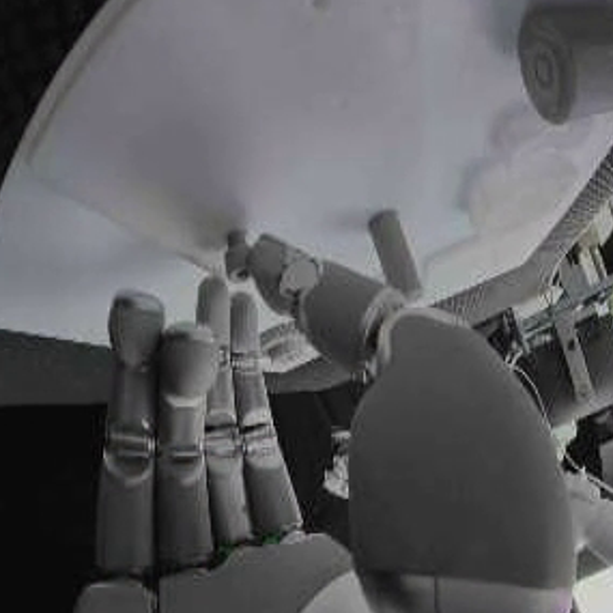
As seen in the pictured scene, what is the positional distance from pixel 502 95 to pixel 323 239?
110 mm

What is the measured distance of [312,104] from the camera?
0.094 m

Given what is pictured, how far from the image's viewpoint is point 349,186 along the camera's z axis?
135mm

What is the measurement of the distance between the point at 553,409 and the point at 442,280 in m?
1.198

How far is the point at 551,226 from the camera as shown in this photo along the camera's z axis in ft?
0.811

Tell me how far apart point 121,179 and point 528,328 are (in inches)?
56.53

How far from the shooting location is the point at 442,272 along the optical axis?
0.853ft

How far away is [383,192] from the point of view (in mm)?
148

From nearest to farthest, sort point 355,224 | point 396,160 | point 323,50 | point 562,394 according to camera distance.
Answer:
point 323,50
point 396,160
point 355,224
point 562,394

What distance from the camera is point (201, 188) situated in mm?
106

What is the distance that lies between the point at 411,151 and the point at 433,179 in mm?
30

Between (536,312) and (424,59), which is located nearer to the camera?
(424,59)

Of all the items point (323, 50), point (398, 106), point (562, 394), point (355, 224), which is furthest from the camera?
point (562, 394)

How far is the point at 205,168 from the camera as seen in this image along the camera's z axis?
9.9 centimetres

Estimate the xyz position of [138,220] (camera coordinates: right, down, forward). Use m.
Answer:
(-0.066, -0.030, 0.104)

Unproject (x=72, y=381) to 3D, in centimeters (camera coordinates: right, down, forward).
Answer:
(-21.9, 4.7, 21.4)

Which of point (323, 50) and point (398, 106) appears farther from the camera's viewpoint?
point (398, 106)

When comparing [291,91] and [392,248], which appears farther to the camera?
[392,248]

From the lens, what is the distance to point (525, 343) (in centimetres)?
100.1

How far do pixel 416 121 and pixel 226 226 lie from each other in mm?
90

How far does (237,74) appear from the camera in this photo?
7.6cm

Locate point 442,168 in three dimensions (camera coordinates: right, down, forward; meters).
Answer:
(0.072, -0.061, 0.143)
